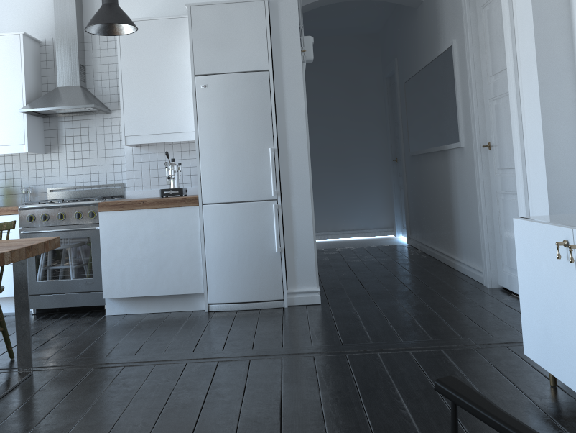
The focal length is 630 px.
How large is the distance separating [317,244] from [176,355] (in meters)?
5.73

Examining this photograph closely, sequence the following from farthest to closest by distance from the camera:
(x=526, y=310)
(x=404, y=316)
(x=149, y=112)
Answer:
1. (x=149, y=112)
2. (x=404, y=316)
3. (x=526, y=310)

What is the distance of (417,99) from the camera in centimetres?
720

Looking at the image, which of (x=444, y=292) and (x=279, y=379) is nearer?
(x=279, y=379)

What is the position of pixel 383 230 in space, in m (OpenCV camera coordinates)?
(1.44, 0.20, 9.75)

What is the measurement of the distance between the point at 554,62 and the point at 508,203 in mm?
1582

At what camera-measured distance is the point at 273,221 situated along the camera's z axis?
484 cm

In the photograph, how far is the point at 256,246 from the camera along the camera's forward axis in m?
4.84

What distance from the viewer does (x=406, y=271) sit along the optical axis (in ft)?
20.5

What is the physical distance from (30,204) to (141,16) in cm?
189

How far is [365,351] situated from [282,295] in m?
1.37

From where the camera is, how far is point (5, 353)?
3.97 metres

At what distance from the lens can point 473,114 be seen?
5.14 metres

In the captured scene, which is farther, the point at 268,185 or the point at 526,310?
the point at 268,185

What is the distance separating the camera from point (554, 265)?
8.34ft

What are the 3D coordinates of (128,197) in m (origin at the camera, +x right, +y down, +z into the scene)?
(-1.41, -0.17, 5.52)

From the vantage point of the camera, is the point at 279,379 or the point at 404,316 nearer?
the point at 279,379

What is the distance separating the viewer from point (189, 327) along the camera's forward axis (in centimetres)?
440

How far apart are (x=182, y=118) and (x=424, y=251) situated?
3.68m

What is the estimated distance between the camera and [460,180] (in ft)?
19.1

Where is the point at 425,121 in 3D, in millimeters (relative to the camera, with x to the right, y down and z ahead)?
(1499, -1041, 6908)

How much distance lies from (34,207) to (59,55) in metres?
1.41

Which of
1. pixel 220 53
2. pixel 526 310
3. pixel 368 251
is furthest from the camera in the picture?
pixel 368 251
